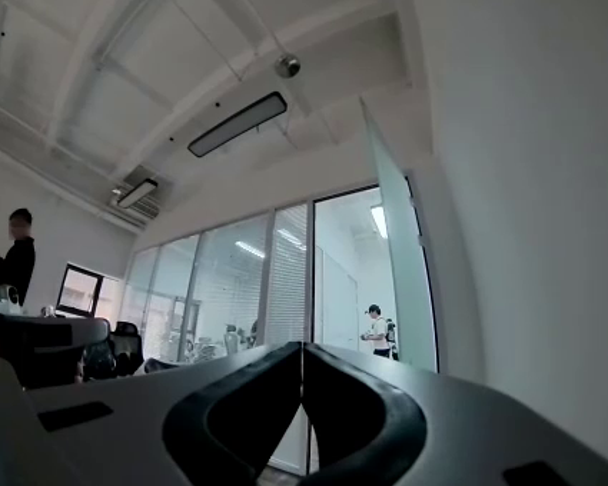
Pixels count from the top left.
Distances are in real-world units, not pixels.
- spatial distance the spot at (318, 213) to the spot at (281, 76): 124 centimetres.
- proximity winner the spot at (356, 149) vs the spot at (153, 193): The spot at (356, 149).
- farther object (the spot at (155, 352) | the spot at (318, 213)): The spot at (155, 352).
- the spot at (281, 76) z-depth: 137 centimetres.
